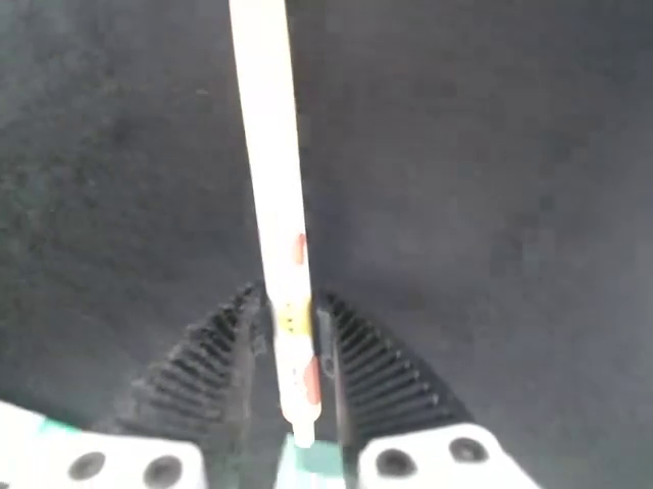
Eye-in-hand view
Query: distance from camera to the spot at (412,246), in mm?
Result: ~139 millimetres
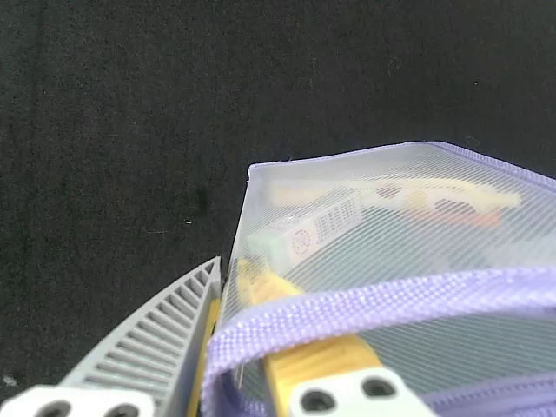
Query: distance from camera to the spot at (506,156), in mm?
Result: ~306 millimetres
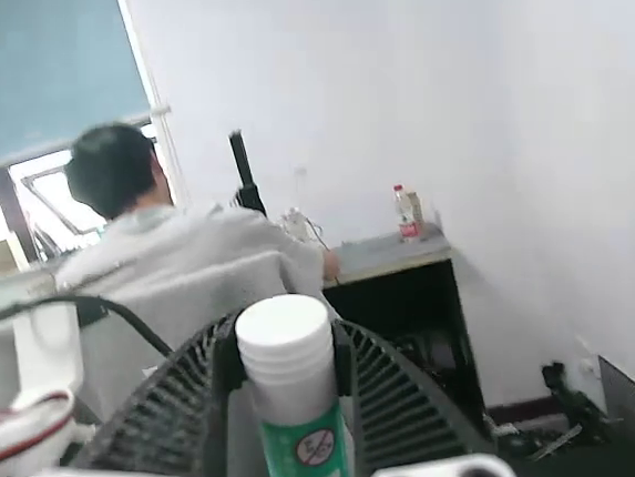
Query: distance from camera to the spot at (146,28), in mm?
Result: ~1959 millimetres
